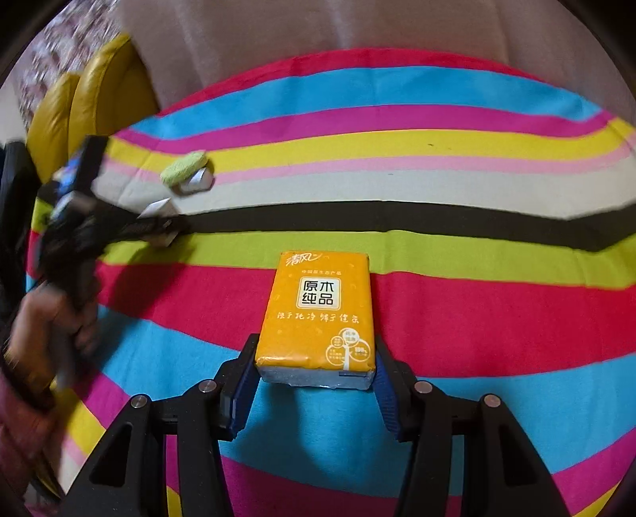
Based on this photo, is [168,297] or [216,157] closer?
[168,297]

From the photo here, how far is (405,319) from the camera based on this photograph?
0.13 metres

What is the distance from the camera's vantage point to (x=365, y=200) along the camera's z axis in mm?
200

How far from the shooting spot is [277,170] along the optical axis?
264 mm

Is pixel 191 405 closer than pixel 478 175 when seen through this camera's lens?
Yes

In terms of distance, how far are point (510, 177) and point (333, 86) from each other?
0.775 ft

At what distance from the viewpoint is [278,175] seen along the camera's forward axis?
25.9 cm

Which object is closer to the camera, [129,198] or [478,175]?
[478,175]

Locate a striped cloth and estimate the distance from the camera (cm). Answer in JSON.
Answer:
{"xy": [477, 318], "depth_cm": 11.5}

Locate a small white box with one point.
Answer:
(157, 209)

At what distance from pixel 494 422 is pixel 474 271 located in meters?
0.11

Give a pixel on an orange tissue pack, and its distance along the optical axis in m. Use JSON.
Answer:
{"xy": [318, 314], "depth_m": 0.107}

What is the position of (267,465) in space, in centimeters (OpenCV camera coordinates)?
(-2.2, 9.3, 8.9)

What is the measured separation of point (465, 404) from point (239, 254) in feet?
0.59

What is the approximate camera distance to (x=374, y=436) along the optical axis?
0.09m

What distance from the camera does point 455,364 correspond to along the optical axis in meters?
0.10

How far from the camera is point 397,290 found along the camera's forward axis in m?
0.14

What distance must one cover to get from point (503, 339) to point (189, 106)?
495mm

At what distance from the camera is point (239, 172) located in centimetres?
28.2

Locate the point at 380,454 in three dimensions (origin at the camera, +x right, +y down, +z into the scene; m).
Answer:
(0.029, 0.081, 0.084)

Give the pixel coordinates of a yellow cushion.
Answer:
[107, 92]
